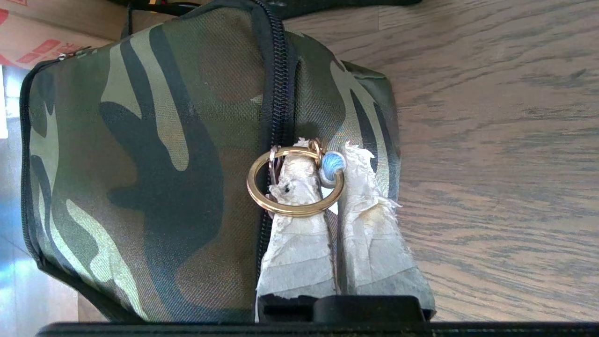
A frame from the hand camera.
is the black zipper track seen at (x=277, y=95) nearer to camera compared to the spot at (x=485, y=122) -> yes
